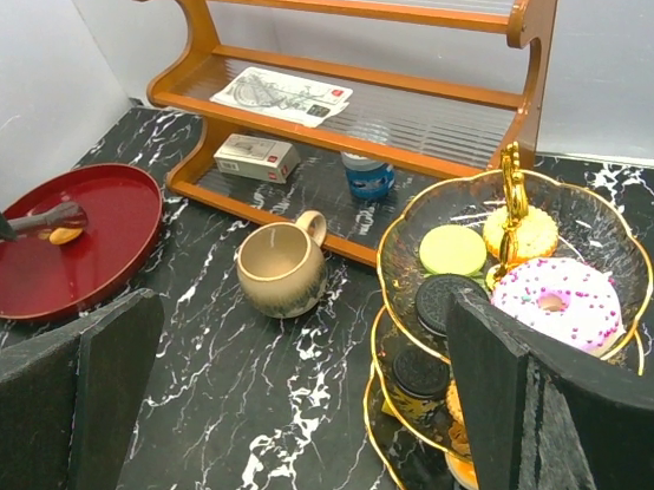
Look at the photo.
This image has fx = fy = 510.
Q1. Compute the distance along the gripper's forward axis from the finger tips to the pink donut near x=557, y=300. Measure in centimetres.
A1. 7.5

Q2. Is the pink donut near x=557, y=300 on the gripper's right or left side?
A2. right

